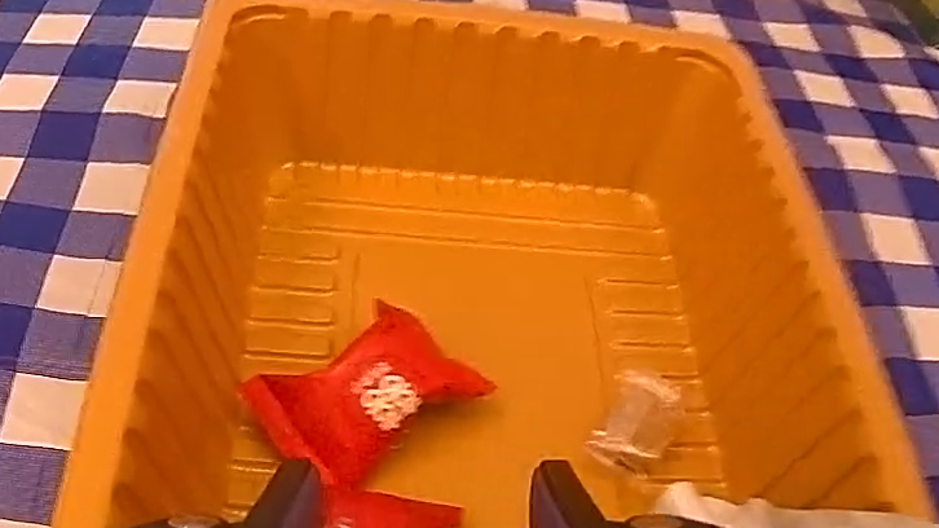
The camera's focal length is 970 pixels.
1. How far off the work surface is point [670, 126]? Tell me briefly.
It's 30 mm up.
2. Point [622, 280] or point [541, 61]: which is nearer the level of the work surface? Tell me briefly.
Point [622, 280] is lower.
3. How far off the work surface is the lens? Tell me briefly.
It's 252 mm up.
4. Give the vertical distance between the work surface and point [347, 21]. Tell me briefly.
It's 59 mm up.
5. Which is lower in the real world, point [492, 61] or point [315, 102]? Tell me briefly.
Point [315, 102] is lower.
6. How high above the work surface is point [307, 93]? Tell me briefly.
Its height is 29 mm.
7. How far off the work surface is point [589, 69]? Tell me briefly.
It's 48 mm up.
